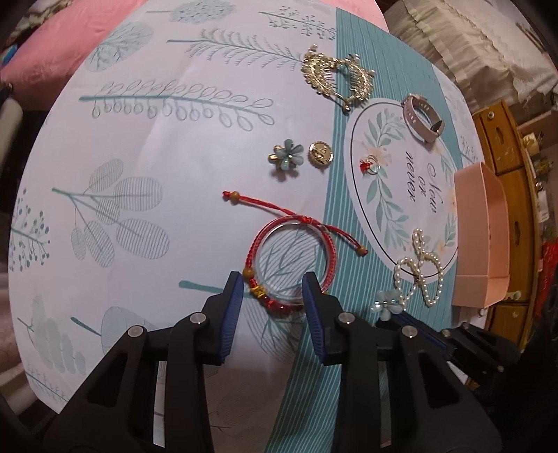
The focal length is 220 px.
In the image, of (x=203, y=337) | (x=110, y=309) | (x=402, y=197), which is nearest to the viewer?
(x=203, y=337)

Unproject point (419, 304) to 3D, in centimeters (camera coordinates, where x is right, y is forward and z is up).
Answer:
(14.1, 16.0, -8.2)

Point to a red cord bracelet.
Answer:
(294, 256)

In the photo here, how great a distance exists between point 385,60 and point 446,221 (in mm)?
234

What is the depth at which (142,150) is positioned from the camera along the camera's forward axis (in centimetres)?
12.6

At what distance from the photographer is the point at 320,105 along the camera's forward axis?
0.543 ft

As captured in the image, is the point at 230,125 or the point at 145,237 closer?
the point at 145,237

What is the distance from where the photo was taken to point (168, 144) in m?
0.13

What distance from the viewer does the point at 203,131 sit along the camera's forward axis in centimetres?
13.9

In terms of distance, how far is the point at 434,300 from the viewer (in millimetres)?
165

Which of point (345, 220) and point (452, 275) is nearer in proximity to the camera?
point (345, 220)

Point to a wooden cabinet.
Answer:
(506, 167)

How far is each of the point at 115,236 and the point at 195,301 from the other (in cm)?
6.9

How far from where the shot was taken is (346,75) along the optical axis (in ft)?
0.60

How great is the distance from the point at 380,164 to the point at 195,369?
194 mm

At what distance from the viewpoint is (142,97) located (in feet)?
0.43

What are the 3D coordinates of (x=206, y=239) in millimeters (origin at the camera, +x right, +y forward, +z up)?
(-42, 129, -13)

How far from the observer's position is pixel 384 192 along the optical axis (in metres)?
0.17
